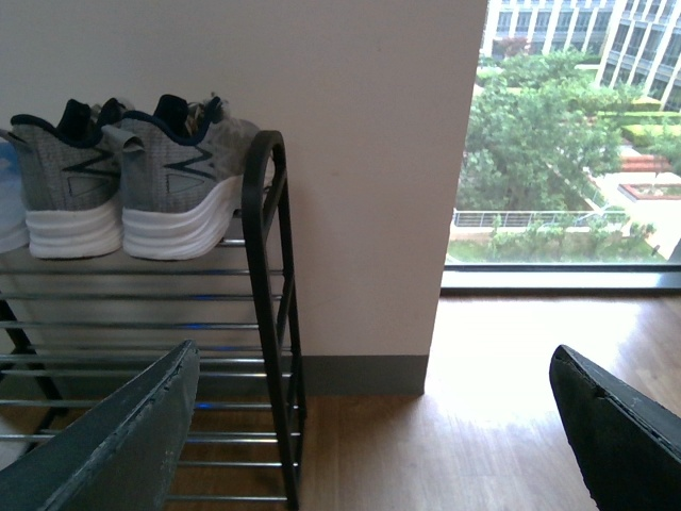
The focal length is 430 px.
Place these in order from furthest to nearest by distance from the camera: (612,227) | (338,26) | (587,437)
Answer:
1. (612,227)
2. (338,26)
3. (587,437)

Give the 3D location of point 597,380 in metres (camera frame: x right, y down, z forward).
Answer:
(0.051, 0.024, 0.083)

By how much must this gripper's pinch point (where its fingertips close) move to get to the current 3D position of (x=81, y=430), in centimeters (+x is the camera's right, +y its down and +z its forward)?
(-5.0, 0.5, -3.2)

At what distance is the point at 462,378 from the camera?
35.15 inches

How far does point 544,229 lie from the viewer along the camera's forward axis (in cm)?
107.8

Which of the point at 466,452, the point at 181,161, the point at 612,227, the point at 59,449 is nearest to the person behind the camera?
the point at 59,449

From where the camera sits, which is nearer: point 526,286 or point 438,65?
point 438,65

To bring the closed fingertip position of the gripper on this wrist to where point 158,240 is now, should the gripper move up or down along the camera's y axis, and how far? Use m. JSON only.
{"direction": "up", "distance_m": 0.041}

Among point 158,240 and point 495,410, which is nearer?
point 158,240

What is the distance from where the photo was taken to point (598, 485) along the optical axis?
8.3 centimetres

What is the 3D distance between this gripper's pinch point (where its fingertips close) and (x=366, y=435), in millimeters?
746

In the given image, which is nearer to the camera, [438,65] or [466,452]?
[438,65]

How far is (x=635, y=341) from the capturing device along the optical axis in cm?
99.4

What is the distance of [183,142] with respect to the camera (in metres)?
0.343

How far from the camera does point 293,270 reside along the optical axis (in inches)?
22.70

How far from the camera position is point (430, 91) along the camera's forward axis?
490 mm

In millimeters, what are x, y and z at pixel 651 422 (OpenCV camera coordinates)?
(53, 28, 72)

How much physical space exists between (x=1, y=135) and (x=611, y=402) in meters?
0.436

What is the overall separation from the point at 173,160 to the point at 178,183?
0.066 feet

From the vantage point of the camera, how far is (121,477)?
7.0cm

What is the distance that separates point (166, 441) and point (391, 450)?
75.2cm

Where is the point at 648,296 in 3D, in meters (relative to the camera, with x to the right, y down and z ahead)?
(0.833, 0.097, 1.137)

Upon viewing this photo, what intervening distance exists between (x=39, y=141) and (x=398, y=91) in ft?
1.168

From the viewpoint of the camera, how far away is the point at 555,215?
105.9 cm

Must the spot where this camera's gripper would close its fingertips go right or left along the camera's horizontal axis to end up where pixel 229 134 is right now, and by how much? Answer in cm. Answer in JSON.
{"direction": "left", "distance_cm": 10.0}

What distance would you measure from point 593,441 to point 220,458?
0.770 meters

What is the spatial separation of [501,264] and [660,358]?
405mm
